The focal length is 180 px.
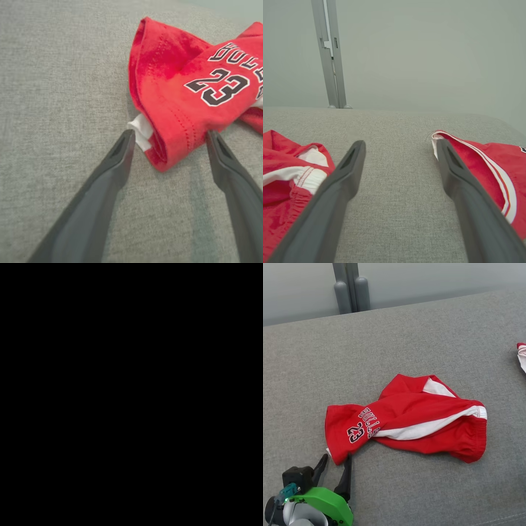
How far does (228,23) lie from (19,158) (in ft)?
1.089

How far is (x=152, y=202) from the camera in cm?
10.2

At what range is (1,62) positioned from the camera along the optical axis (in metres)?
0.143

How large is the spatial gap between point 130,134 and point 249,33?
6.58 inches

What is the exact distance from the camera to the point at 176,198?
10.5 centimetres

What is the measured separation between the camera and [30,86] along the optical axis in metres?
0.133

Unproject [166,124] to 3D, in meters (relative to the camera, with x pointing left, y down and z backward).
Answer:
(-0.019, -0.004, -0.097)

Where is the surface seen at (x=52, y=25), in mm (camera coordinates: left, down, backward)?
(75, -101, -178)

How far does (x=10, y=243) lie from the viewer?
8.9cm

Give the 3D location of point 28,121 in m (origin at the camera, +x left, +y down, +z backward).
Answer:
(0.061, -0.006, -0.119)

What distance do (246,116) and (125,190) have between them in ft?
0.356

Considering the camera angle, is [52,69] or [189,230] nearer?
[189,230]

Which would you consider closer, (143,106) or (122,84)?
(143,106)

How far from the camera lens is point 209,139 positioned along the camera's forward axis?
9.2cm

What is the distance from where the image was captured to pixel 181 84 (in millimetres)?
125

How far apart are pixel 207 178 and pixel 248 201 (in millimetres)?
53

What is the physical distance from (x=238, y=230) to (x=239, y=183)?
0.056 feet

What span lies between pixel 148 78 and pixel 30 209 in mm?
99

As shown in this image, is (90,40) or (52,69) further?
(90,40)

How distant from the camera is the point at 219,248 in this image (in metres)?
0.094

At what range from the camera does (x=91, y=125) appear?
0.401 ft

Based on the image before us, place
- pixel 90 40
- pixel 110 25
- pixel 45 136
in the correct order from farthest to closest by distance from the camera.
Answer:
pixel 110 25
pixel 90 40
pixel 45 136

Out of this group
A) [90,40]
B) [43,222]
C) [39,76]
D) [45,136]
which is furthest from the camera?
[90,40]
